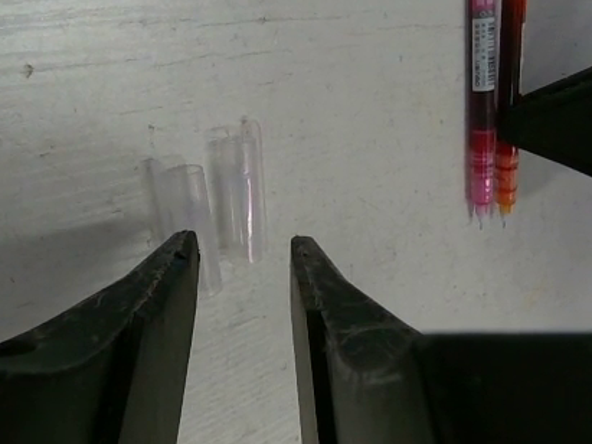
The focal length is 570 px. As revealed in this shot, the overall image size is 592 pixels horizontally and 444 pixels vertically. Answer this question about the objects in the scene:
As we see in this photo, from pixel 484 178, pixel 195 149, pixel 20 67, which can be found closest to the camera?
pixel 20 67

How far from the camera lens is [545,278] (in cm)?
32.6

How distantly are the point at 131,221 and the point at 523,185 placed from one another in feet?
0.68

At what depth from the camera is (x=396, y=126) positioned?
0.724ft

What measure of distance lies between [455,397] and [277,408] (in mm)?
194

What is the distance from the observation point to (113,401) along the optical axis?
0.07 m

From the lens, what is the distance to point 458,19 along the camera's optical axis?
0.23m

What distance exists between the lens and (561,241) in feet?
1.08

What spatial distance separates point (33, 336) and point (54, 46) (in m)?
0.08

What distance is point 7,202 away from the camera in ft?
0.45

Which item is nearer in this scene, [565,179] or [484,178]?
[484,178]

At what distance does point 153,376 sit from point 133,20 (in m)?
0.10

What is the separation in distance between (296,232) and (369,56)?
69mm

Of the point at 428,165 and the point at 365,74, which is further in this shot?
the point at 428,165

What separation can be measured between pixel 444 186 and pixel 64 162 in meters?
0.16

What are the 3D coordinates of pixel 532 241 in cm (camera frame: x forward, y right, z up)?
(30.9, 12.5, -1.0)

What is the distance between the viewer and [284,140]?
7.41 inches

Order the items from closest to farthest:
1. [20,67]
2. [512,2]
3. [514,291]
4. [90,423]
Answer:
[90,423], [20,67], [512,2], [514,291]

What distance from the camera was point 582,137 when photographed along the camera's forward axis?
238 mm

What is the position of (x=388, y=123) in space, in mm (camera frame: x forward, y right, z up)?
(217, 35, 38)

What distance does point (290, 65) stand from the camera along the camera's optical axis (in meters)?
0.18

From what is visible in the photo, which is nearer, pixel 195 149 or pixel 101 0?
pixel 101 0

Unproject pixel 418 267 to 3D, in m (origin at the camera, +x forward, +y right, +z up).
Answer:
(0.251, 0.053, -0.019)
